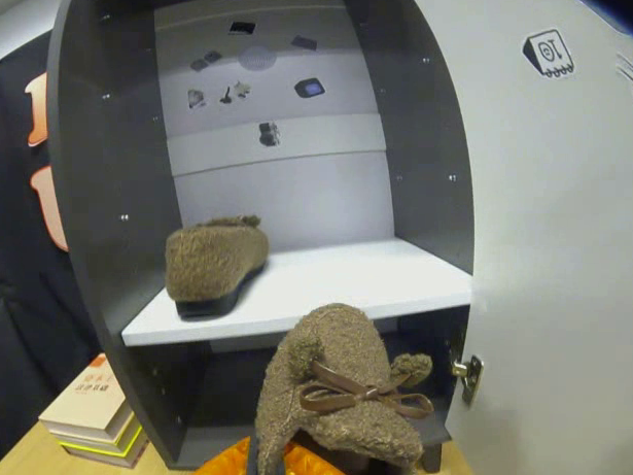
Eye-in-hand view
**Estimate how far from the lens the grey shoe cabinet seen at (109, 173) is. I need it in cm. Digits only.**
28

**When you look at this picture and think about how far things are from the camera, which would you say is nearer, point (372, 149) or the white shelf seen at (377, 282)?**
white shelf seen at (377, 282)

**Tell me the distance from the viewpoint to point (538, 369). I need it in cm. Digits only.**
17

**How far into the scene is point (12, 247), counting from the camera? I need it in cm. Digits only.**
63

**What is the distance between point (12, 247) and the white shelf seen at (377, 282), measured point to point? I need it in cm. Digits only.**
90

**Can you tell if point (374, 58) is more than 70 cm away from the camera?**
no

